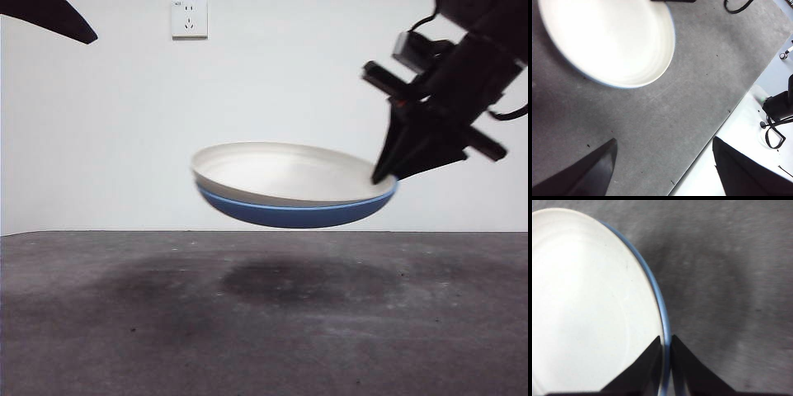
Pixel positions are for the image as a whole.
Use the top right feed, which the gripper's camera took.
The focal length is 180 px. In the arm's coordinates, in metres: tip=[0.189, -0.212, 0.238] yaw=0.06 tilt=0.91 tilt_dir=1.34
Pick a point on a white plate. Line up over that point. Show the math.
White plate: pixel (610, 39)
Where the gripper would land: (620, 177)
Gap right in the picture ≈ -0.052 m
Gap up in the picture ≈ 0.216 m
Picture right, in the arm's axes = (cos(yaw), sin(yaw)) = (cos(0.06), sin(0.06)) = (0.998, 0.060)
Picture up, in the arm's axes = (-sin(yaw), cos(yaw)) = (-0.060, 0.998)
Move = gap right · picture right + gap up · picture up = -0.052 · (0.998, 0.060) + 0.216 · (-0.060, 0.998) = (-0.065, 0.212) m
Goal = tip + move = (0.189, -0.212) + (-0.065, 0.212) = (0.124, 0.000) m
Length of the move = √((-0.065)² + 0.212²) = 0.222 m
Lined up already (within 0.02 m)? 0.222 ≥ 0.02, so no
